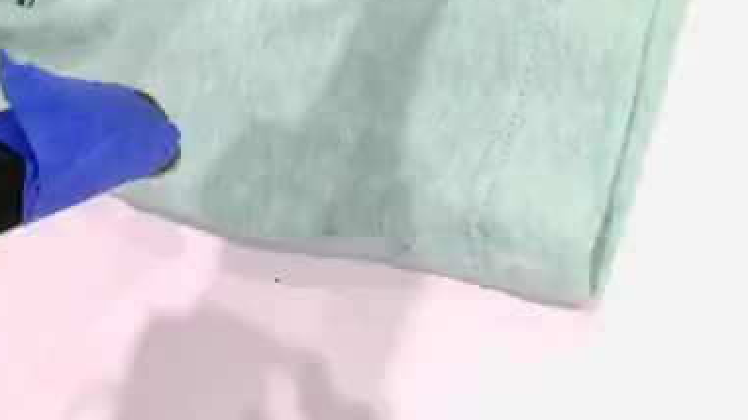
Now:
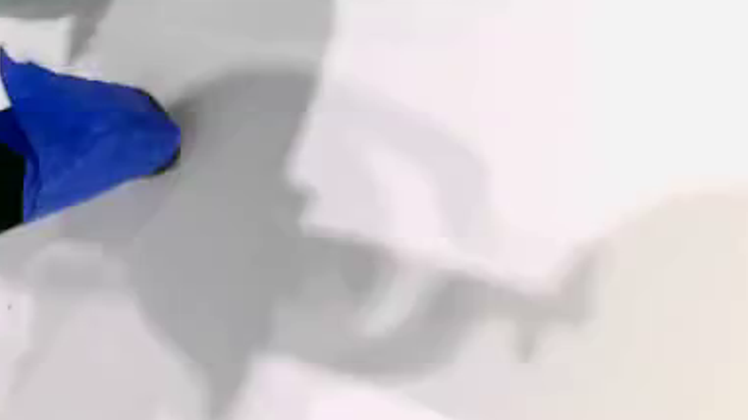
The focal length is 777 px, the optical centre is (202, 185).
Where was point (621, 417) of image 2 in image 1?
out of view
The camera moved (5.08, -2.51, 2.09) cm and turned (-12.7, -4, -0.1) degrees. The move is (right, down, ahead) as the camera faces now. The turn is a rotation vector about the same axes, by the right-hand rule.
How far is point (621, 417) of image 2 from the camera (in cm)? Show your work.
In image 1: out of view, so can't triangulate
Depth ≈ 6.5 cm
